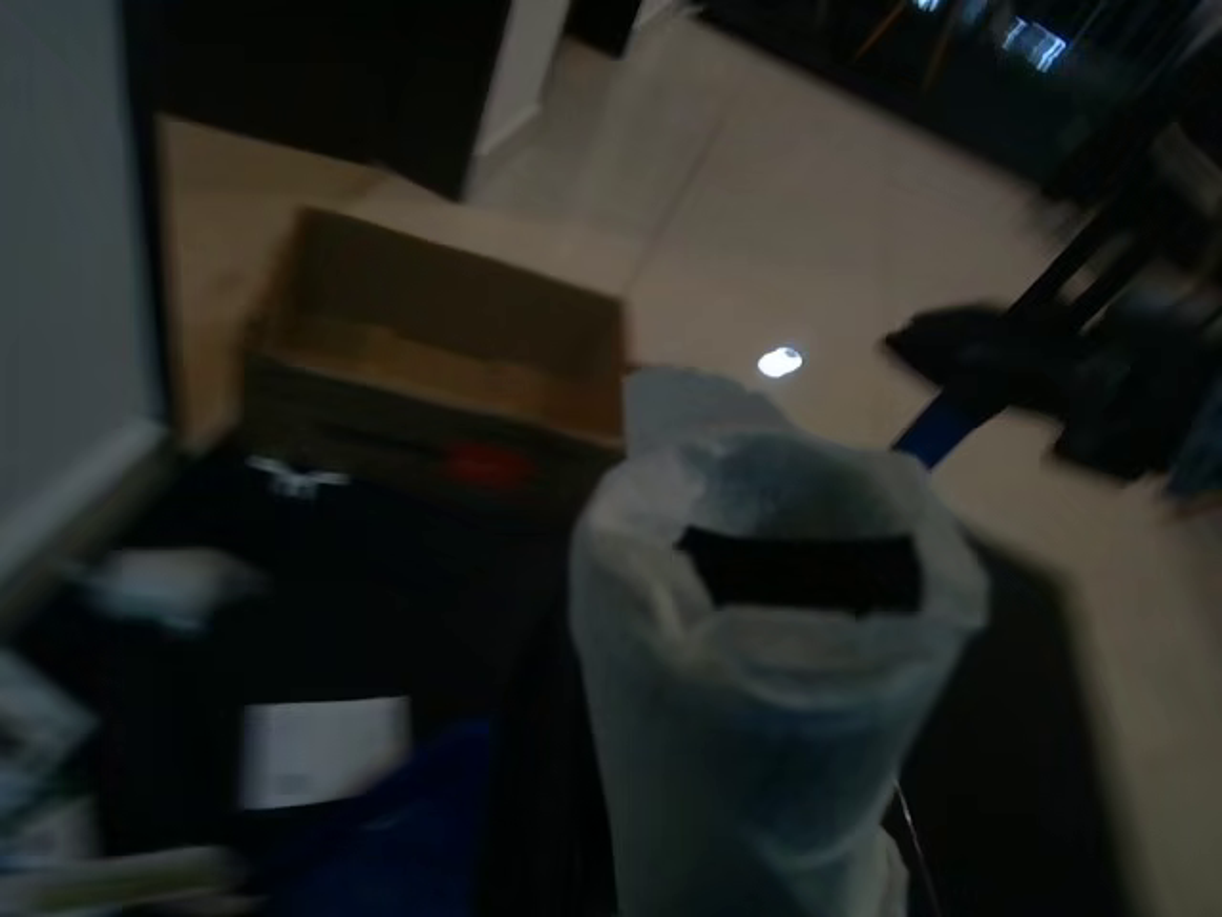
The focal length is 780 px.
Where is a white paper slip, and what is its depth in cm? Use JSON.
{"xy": [312, 753], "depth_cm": 70.2}
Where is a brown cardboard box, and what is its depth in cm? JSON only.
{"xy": [434, 371], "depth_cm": 110.7}
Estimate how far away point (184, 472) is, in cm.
85.3
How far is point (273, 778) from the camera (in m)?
0.678
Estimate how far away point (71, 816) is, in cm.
60.4
